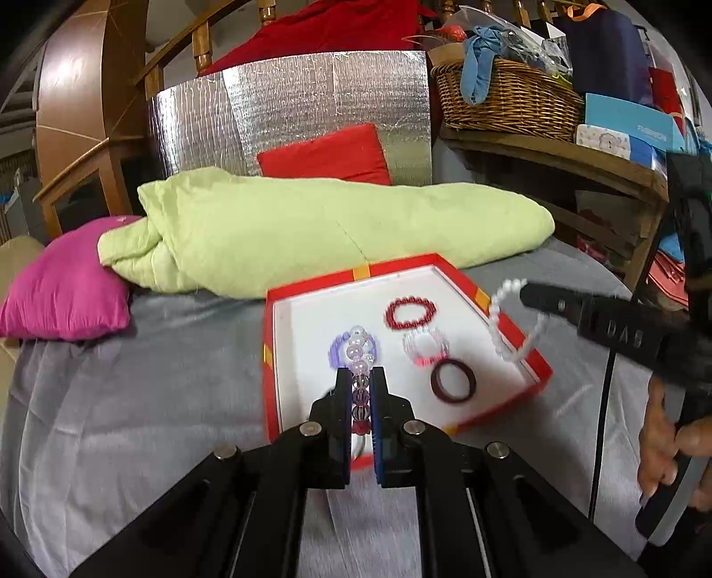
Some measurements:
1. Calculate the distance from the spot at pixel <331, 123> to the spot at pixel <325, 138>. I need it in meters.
Roughly 0.075 metres.
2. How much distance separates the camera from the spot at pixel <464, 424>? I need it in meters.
Roughly 0.196 metres.
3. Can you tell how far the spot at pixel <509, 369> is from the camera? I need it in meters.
Roughly 0.252 metres.
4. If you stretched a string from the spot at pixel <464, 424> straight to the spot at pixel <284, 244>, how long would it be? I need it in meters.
Roughly 0.319 metres.
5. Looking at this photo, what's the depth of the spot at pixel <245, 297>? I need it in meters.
Roughly 0.407 metres.
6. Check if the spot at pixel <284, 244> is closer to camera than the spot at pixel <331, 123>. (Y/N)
Y.
